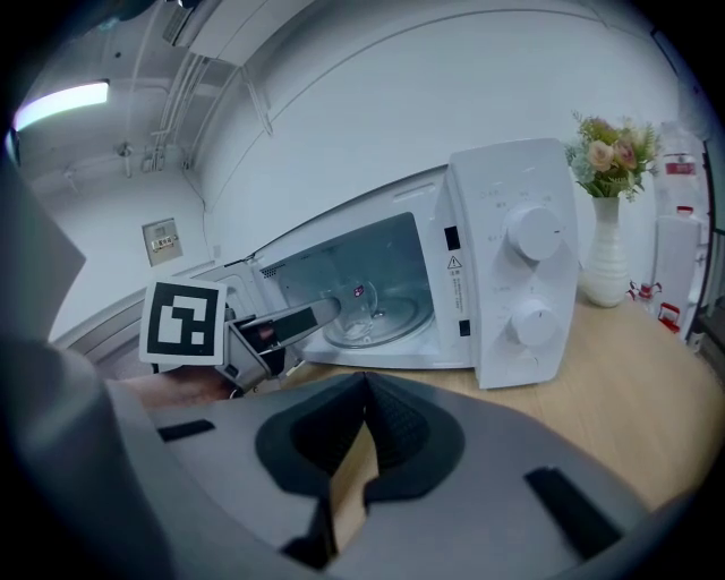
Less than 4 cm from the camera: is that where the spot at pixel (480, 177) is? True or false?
false
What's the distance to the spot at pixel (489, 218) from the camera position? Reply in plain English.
Roughly 10.7 cm.
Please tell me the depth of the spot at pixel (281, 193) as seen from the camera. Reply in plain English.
Its depth is about 116.5 cm.
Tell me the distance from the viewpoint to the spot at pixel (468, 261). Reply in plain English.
Roughly 14.4 cm.
